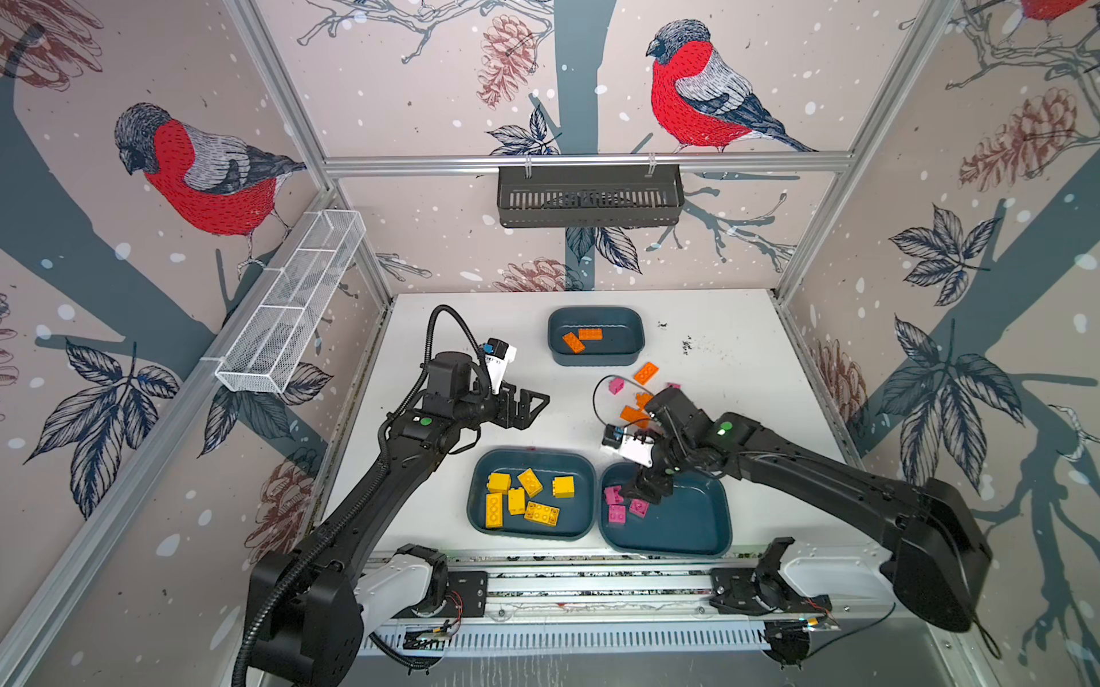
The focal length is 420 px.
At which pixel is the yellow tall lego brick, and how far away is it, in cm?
(517, 496), 84.2 cm
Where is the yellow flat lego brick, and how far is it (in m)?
(527, 479), 0.876 m
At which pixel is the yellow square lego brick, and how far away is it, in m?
(563, 486), 0.850 m
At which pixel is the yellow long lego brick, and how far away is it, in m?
(494, 502), 0.851 m
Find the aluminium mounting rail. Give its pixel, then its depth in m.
(577, 595), 0.754 m
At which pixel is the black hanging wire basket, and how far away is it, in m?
(550, 196), 1.103 m
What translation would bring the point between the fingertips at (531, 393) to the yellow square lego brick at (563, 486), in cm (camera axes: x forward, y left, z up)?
4.5, -6.2, -19.8
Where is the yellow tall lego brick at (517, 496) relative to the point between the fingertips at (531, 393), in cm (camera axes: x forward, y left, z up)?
3.7, 3.2, -21.4
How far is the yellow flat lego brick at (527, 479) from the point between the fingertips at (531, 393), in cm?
20.5
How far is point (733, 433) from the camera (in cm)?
58.1
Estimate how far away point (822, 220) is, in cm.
107.1
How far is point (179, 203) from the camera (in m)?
0.64
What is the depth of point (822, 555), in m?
0.58
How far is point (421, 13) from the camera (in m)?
0.78
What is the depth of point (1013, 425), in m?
0.61
